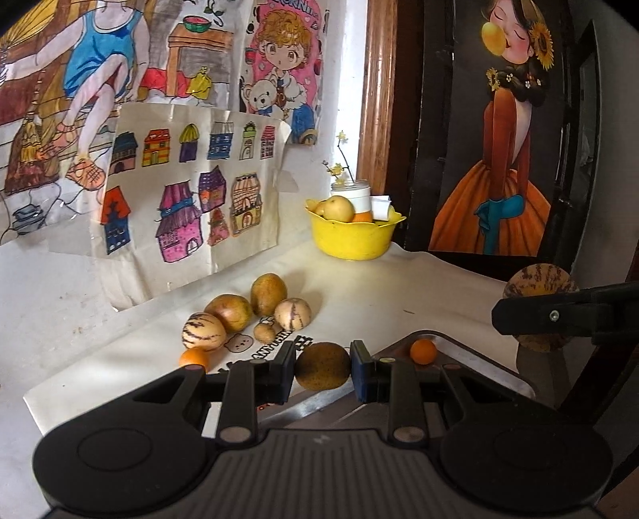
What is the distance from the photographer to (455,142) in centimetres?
81.4

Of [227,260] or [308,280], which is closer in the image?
[227,260]

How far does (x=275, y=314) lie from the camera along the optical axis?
1.305 feet

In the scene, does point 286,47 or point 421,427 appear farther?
point 286,47

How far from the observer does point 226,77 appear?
362 millimetres

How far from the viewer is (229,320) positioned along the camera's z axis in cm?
35.8

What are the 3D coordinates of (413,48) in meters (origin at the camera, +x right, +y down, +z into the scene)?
(0.272, -0.677, 0.652)

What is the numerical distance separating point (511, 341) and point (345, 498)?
0.457 meters

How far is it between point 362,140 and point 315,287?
1.295 feet

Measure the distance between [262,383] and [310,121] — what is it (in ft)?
2.014

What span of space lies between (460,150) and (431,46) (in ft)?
1.185

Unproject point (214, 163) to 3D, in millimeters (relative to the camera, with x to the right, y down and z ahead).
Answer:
(-163, -171, 404)

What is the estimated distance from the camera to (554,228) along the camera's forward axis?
3.342 feet

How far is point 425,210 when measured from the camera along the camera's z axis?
90.9 cm

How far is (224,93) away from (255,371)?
0.433m

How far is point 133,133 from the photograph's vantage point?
26.7 centimetres

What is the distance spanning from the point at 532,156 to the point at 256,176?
3.376 feet

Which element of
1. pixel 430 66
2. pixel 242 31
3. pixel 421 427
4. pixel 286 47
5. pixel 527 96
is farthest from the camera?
pixel 527 96

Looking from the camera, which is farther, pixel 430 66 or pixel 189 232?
pixel 430 66

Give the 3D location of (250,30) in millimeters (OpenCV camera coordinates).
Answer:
(-120, -410, 354)

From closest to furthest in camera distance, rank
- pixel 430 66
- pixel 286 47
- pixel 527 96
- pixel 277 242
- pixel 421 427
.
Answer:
pixel 421 427 < pixel 286 47 < pixel 277 242 < pixel 430 66 < pixel 527 96

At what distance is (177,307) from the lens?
416mm

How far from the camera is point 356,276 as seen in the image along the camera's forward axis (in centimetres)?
56.7
